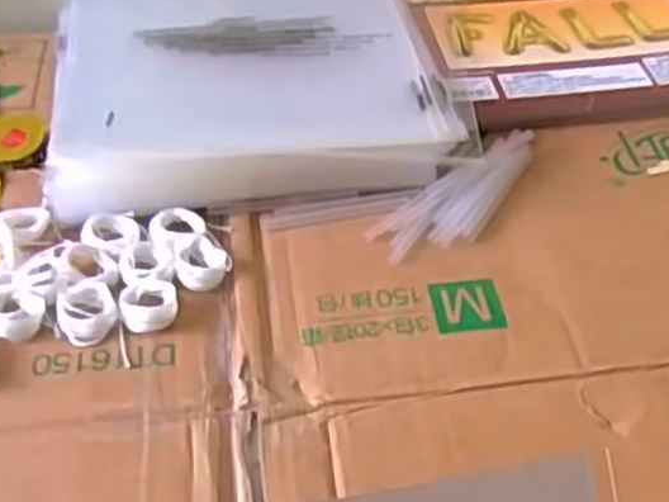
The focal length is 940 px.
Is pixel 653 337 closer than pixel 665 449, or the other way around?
pixel 665 449

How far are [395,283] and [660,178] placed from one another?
0.175m

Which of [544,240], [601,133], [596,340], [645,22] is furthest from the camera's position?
[645,22]

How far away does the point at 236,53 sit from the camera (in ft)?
1.881

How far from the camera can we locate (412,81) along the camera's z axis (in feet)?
1.782

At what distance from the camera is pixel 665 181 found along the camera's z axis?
20.55 inches

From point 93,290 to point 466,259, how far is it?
186 mm

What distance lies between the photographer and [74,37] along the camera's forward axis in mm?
594

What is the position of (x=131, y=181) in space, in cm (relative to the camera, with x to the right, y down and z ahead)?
(-10.7, -3.6, 49.7)

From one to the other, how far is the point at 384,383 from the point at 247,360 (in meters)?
0.065

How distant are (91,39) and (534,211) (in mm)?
291

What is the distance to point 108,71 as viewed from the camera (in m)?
0.554

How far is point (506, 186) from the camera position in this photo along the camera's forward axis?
0.514m

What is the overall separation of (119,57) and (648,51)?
0.326m

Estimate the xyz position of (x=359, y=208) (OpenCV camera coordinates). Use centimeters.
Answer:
(1.3, -2.3, 50.5)

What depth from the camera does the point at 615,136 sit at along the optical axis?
1.815ft

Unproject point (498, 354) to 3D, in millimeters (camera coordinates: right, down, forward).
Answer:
(76, 48, 432)

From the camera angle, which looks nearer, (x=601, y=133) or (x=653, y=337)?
(x=653, y=337)

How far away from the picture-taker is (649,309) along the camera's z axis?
0.450 metres

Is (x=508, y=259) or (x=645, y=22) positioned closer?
(x=508, y=259)

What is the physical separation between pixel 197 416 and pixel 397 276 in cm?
12.3

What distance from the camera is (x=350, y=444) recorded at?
40.0cm

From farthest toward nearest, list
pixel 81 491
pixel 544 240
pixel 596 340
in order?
pixel 544 240
pixel 596 340
pixel 81 491
